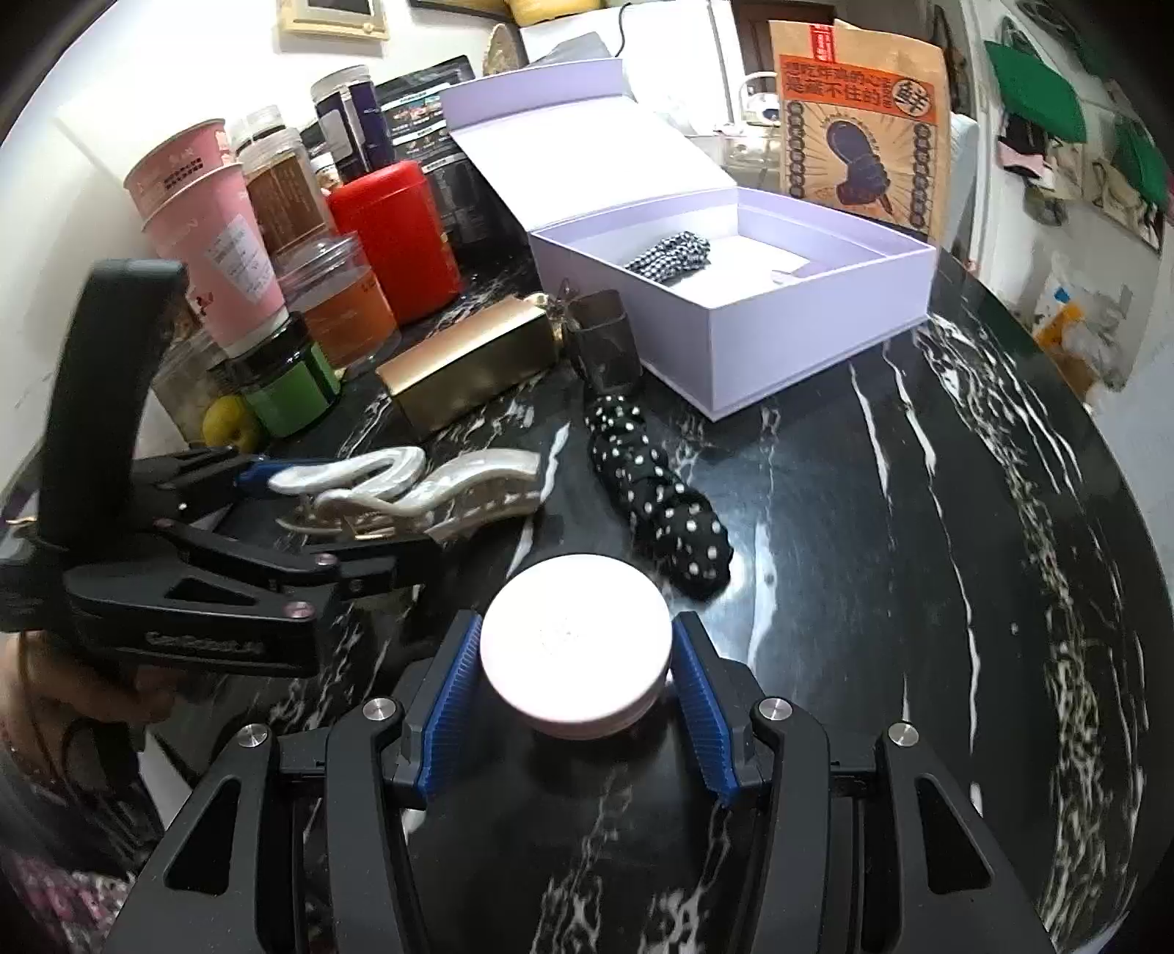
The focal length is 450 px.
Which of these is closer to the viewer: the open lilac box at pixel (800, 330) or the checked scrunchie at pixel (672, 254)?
The open lilac box
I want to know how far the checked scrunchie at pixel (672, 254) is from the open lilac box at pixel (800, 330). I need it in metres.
Approx. 0.161 m
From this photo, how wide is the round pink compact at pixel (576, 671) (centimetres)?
Approx. 4.8 cm
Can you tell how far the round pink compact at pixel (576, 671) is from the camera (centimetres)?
Approx. 10.2 cm
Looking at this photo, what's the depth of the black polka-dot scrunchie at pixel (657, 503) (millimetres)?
Approx. 158 mm
